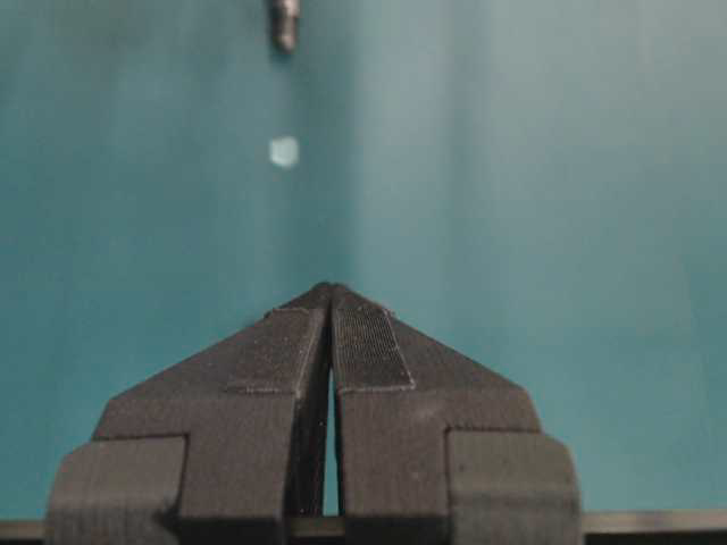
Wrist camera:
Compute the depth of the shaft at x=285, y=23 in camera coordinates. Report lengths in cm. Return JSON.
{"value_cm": 34.7}
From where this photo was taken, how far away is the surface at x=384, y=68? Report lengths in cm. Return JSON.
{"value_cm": 34.3}
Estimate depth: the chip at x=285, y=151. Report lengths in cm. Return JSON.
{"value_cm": 32.4}
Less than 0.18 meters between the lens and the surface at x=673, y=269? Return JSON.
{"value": false}
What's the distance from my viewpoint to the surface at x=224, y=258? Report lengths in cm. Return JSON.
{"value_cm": 30.8}
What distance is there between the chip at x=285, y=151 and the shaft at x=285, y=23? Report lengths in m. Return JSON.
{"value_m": 0.069}
